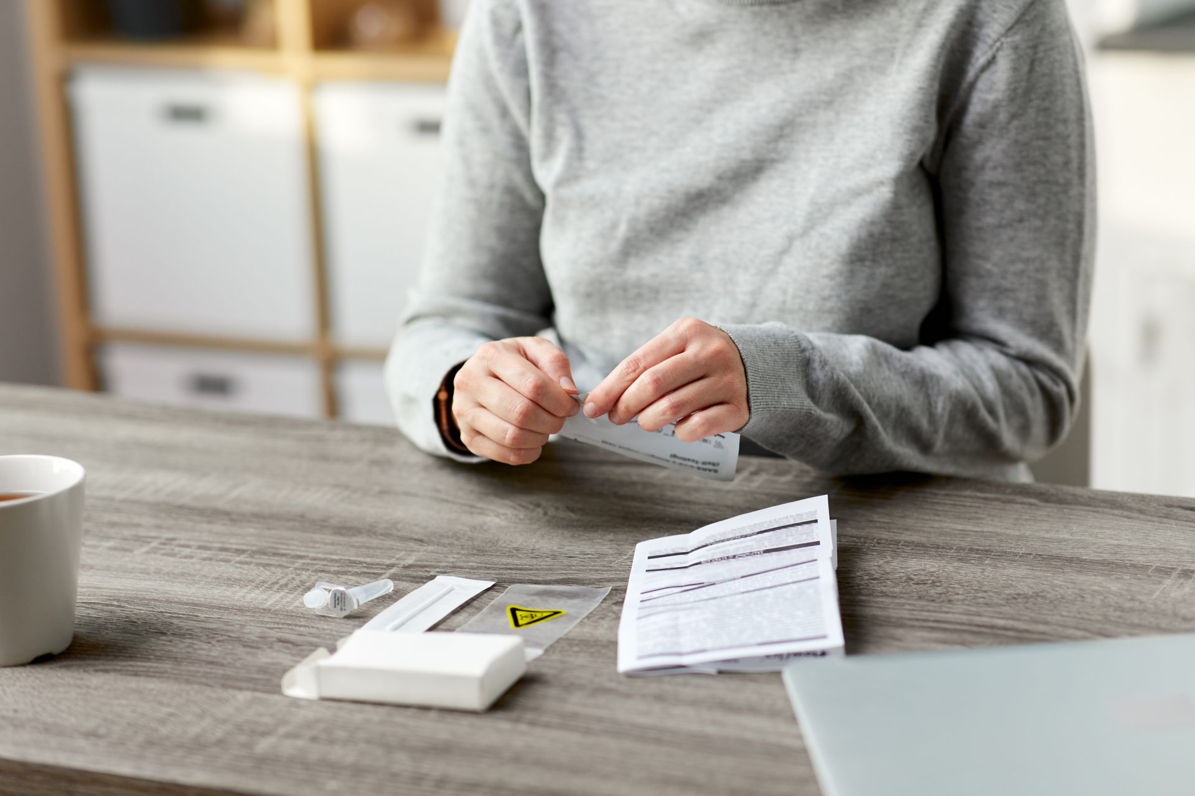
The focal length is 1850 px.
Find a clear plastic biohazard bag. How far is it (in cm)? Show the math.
Position in the image: (537, 614)
Edges: (457, 629), (609, 593)
Apparent size = sqrt((609 - 457)^2 + (629 - 593)^2) = 156 px
Real size: about 8.4 cm
Distance = focal length * real size / apparent size = 1850 * 8.4 / 156 = 99.6 cm
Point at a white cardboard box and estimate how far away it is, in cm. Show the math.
Position in the image: (411, 668)
Edges: (287, 673), (526, 663)
Apparent size = sqrt((526 - 287)^2 + (673 - 663)^2) = 239 px
Real size: about 11.8 cm
Distance = focal length * real size / apparent size = 1850 * 11.8 / 239 = 91.3 cm
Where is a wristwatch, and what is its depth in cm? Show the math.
Position in the image: (446, 414)
Edges: (448, 371), (453, 450)
Apparent size = sqrt((453 - 448)^2 + (450 - 371)^2) = 79 px
Real size: about 5.3 cm
Distance = focal length * real size / apparent size = 1850 * 5.3 / 79 = 124.1 cm
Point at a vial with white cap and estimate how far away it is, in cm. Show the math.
Position in the image: (344, 597)
Edges: (304, 604), (393, 587)
Apparent size = sqrt((393 - 304)^2 + (604 - 587)^2) = 91 px
Real size: about 5.0 cm
Distance = focal length * real size / apparent size = 1850 * 5.0 / 91 = 101.6 cm
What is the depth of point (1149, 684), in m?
0.89
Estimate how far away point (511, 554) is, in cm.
107.8
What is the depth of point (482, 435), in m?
1.18
